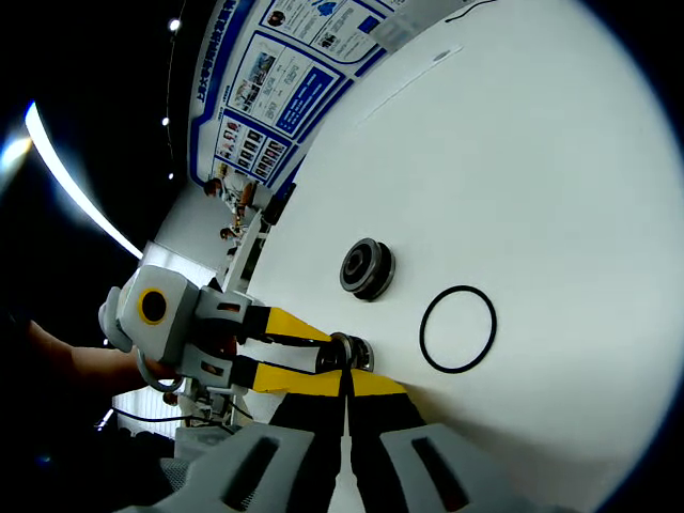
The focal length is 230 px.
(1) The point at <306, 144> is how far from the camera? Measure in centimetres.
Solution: 259.8 cm
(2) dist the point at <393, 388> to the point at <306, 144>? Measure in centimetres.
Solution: 302.1 cm
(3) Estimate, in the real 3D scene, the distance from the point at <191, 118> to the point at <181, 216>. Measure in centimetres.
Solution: 215.8 cm
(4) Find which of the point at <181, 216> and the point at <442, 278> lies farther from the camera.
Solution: the point at <181, 216>
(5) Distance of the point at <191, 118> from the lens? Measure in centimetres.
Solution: 217.0 cm
